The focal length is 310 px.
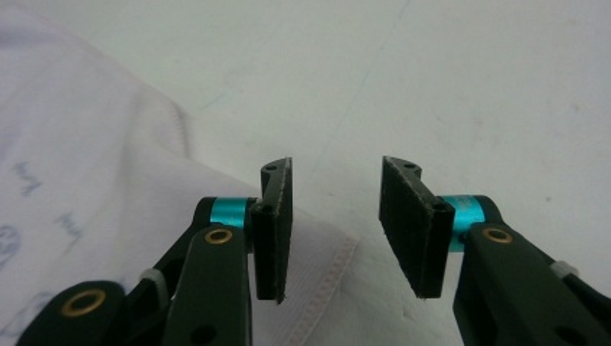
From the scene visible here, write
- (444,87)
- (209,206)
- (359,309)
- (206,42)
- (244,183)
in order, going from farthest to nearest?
(206,42), (444,87), (244,183), (359,309), (209,206)

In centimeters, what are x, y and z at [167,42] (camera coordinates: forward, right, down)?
(21.3, -9.4, -8.9)

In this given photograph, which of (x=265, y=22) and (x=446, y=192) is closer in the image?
(x=446, y=192)

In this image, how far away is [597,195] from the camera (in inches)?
4.94

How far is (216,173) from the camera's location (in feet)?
0.48

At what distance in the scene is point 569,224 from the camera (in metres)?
0.12

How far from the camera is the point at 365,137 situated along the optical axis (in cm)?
15.3

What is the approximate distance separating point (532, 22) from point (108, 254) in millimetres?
254

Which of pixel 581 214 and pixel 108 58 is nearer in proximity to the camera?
pixel 581 214

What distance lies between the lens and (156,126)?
17.5cm

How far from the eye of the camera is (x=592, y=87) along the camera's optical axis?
152mm

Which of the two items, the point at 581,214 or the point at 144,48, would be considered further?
the point at 144,48

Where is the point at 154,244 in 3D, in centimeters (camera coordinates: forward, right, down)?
(12.4, -6.0, 2.9)

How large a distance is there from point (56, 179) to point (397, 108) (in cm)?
18.2

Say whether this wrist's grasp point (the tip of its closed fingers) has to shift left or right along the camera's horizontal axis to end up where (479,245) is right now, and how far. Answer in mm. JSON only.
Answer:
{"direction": "right", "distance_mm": 28}

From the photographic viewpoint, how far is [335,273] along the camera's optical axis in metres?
0.12

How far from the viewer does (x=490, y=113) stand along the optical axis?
5.95 inches

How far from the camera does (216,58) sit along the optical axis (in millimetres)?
198

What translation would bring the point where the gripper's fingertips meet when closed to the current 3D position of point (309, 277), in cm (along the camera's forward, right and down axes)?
(1.0, -0.7, 3.5)

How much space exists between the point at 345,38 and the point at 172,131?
0.381 ft

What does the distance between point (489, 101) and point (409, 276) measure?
11.6 cm

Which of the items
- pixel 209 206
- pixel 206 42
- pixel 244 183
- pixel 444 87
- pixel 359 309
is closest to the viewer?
pixel 209 206

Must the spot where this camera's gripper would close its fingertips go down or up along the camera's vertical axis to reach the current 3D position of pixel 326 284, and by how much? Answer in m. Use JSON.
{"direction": "down", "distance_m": 0.037}

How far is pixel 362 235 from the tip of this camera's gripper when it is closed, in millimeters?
29

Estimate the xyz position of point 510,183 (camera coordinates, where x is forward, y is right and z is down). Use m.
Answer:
(0.132, 0.087, 0.005)

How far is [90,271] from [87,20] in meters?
0.21

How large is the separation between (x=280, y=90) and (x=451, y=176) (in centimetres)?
10.0
